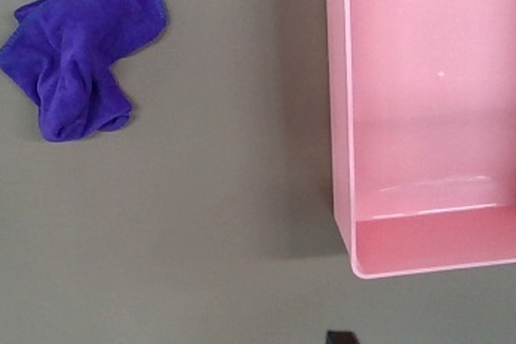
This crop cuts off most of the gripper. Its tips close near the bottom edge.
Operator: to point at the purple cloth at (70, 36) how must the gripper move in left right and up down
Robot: The move is 10.4 cm to the left and 10.6 cm up.
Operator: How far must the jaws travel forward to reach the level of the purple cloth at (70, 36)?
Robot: The purple cloth at (70, 36) is 37.1 cm ahead.
